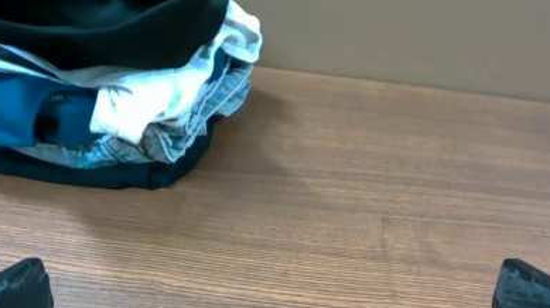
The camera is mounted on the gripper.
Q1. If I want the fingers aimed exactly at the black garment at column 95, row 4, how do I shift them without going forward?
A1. Just 12.4 cm left and 0.5 cm up.

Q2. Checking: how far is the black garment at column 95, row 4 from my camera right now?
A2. That's 31.4 cm.

